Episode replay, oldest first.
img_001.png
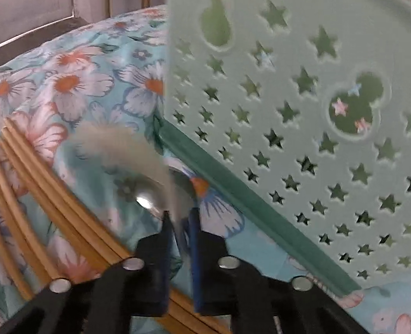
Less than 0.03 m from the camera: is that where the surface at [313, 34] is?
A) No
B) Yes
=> A
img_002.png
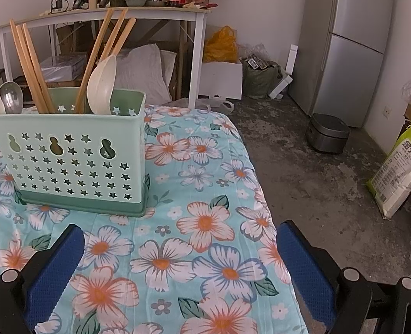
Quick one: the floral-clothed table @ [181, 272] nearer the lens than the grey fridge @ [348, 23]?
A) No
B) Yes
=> B
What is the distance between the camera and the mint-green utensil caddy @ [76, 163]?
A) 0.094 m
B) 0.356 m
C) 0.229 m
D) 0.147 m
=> C
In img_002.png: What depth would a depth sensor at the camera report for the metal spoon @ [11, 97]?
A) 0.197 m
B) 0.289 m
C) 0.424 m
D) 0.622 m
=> A
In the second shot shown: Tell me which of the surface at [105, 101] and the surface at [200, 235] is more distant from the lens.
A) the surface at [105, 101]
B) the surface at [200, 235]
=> B
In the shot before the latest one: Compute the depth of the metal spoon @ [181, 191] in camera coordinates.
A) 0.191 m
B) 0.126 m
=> B
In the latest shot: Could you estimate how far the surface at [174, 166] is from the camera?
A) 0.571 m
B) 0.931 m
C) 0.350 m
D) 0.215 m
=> C
